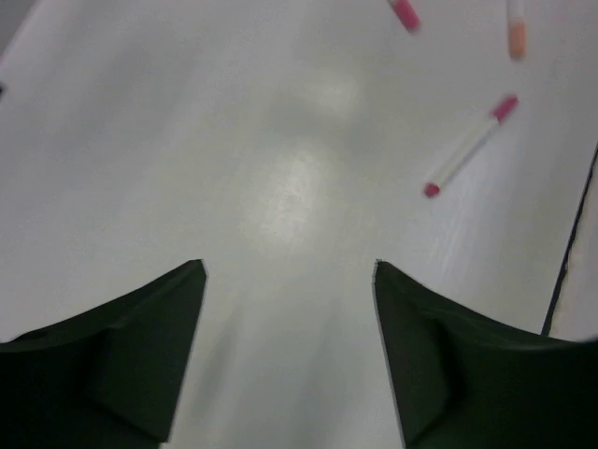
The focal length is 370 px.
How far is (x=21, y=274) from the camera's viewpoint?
11.87 inches

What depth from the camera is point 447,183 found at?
328 millimetres

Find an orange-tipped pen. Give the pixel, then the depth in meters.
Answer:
(516, 27), 0.347 meters

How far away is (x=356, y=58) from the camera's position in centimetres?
34.0

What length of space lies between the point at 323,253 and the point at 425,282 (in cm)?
9.2

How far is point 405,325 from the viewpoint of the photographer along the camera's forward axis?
0.10m

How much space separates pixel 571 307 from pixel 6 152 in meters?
0.51

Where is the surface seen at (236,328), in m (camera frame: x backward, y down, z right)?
(-0.304, 0.086, -0.055)

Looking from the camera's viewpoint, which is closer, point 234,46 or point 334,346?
point 334,346

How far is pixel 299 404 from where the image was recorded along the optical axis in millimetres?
299

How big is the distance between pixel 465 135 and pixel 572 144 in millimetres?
103

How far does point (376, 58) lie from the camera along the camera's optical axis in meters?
0.34

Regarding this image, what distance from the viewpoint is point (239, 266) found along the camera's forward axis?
1.019 ft

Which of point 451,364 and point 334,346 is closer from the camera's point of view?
point 451,364

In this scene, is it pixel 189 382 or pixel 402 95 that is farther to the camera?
pixel 402 95

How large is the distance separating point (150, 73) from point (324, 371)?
30.3cm

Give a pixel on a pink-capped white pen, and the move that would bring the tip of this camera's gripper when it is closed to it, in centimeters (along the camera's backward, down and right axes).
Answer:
(467,149), offset (-18.4, -8.8, 15.8)

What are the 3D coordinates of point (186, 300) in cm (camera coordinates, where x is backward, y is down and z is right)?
(-13.1, 2.7, -4.2)

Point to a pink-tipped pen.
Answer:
(405, 13)

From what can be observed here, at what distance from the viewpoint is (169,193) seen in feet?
1.04
